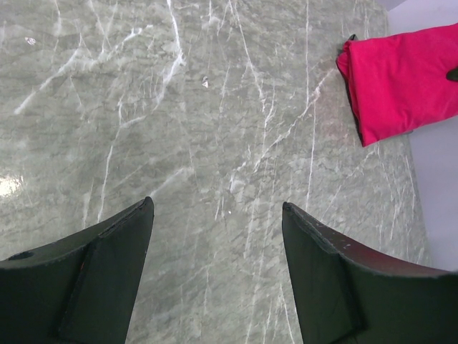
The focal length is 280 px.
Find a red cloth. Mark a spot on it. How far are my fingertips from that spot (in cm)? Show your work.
Where the fingertips would meet: at (216, 207), depth ≈ 14.9 cm
Red cloth: at (401, 92), depth ≈ 51.5 cm
Ahead = object depth - fingertip depth = 51.5 - 14.9 = 36.6 cm
Right of the fingertips ≈ 32.9 cm
Down from the fingertips ≈ -16.8 cm
Total distance = √(ahead² + right² + down²) = √(36.6² + 32.9² + (-16.8)²) = 52.0 cm
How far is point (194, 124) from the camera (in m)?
0.327
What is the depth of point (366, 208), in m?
0.530
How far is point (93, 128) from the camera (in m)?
0.260
